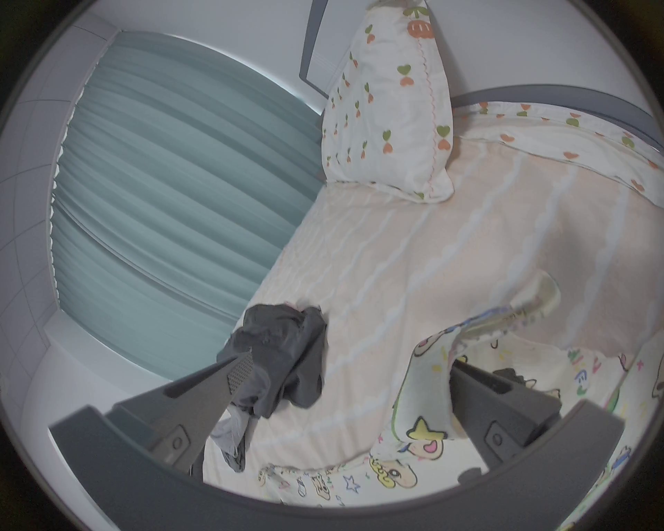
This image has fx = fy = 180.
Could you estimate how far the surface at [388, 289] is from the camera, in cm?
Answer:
approximately 25.3 centimetres
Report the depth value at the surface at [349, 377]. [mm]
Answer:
approximately 232 millimetres
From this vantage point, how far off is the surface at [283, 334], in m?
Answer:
approximately 0.321 metres
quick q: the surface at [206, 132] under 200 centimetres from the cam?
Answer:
yep
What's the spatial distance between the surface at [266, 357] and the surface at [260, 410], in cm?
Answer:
approximately 8.9 centimetres
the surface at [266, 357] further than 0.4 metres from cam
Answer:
nope
